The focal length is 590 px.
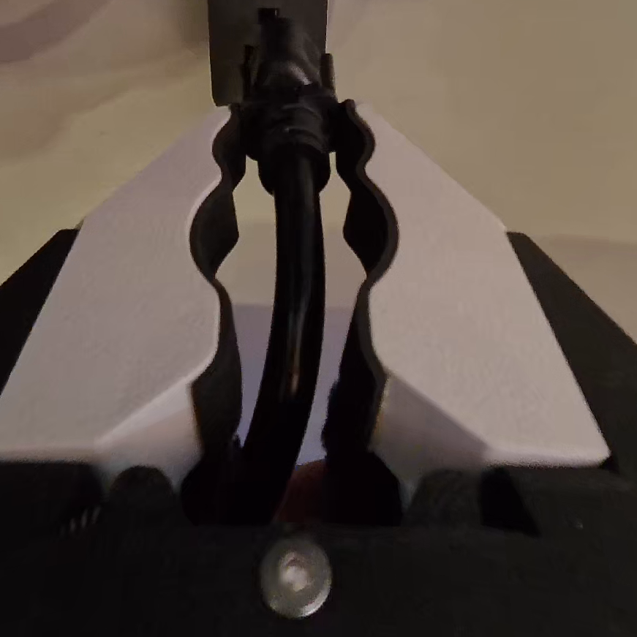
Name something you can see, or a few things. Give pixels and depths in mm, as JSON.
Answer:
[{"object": "black plug", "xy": [285, 69], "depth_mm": 123}]

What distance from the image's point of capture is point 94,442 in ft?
0.222

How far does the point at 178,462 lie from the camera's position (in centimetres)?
7.7

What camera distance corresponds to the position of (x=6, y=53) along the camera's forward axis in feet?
0.606

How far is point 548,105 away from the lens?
0.740 feet

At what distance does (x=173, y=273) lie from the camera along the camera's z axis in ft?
0.280

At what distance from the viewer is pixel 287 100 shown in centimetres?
11.8

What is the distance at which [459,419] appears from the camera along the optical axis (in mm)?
72

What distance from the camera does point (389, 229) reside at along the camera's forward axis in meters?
0.095

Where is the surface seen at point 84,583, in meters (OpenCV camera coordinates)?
(-0.020, 0.020, 0.055)
